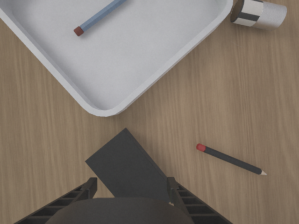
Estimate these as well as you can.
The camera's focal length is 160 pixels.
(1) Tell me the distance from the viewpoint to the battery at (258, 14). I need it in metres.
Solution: 0.181 m
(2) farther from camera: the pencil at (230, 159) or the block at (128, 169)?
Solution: The pencil
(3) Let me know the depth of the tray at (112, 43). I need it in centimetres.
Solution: 19.3 cm
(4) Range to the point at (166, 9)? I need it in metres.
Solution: 0.197 m
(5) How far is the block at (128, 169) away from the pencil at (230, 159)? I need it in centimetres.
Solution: 11.9 cm
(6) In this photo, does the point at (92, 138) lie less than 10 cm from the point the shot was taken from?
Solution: No
